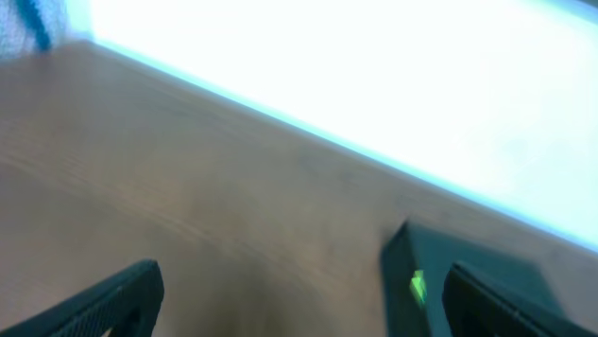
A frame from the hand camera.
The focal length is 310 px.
(1) Could you tell me how far apart point <134, 256> and point <504, 197> really are, in cm? Answer in a sentence.
Solution: The Euclidean distance from point <134, 256> to point <504, 197> measures 69.3 cm.
(2) Could you tell me how far apart point <123, 299> and point <357, 150> really are, in cm? Answer in a sentence.
Solution: The Euclidean distance from point <123, 299> to point <357, 150> measures 62.1 cm.
(3) Could you tell me how far apart point <532, 113> and point <271, 87> really are, in cm? Answer in a sentence.
Solution: The Euclidean distance from point <532, 113> to point <271, 87> measures 49.0 cm.
